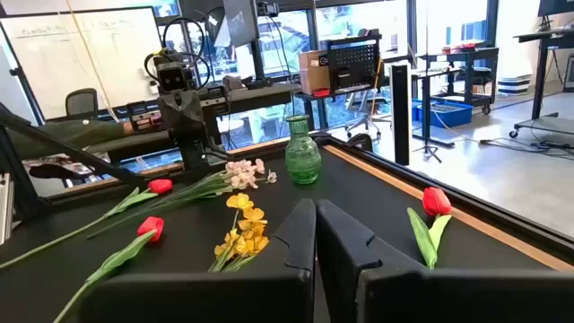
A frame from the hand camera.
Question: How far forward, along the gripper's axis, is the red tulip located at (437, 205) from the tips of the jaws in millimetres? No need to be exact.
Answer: 271

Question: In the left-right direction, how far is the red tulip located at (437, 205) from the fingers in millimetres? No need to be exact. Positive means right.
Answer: 194

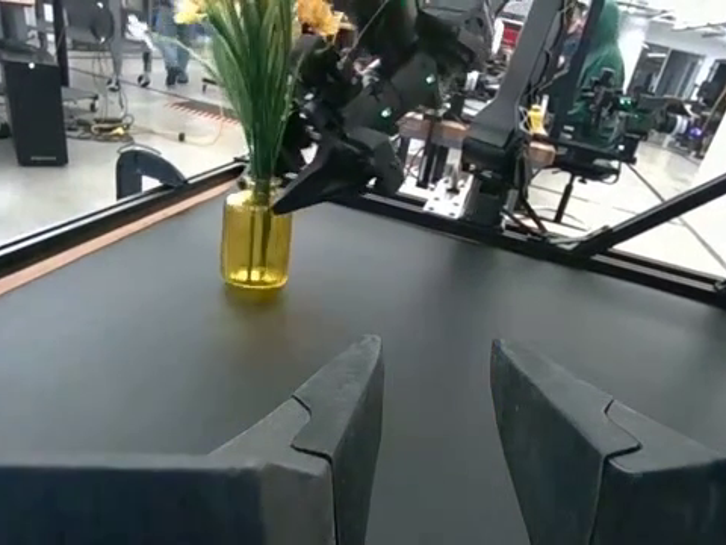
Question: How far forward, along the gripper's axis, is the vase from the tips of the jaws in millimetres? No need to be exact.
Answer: 315

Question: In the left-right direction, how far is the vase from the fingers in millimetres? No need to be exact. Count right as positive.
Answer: -136

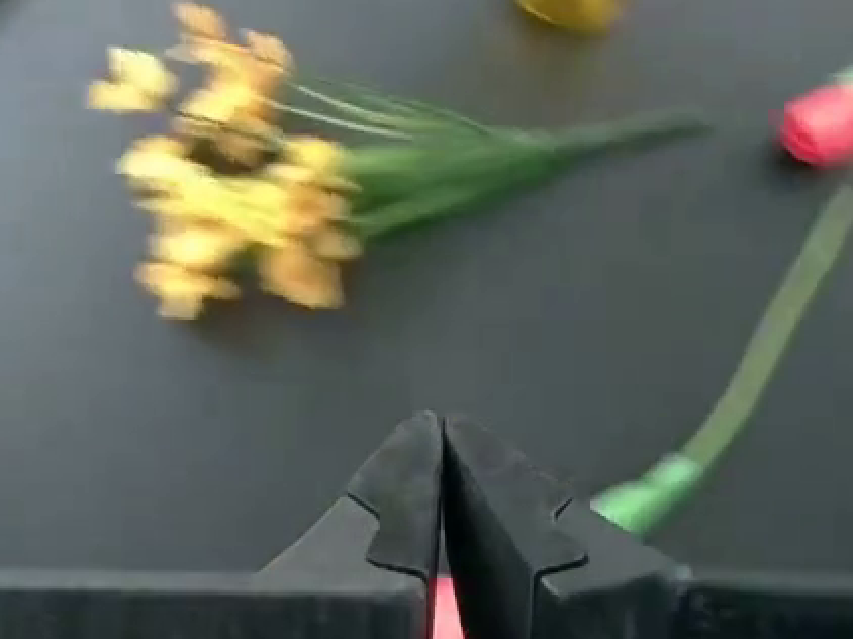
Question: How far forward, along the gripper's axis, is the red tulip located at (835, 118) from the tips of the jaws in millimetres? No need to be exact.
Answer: 244

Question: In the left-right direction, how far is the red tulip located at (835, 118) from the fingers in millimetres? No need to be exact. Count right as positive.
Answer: 214

